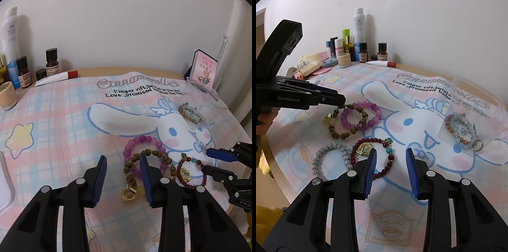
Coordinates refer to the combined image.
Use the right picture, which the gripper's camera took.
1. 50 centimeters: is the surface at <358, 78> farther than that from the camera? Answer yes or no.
no
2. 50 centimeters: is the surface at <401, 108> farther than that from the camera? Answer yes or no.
no
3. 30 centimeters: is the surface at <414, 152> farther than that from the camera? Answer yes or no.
no
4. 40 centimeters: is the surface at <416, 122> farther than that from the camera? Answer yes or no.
no
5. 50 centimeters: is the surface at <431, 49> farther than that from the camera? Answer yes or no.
no
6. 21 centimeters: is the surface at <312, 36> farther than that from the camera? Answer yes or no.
yes
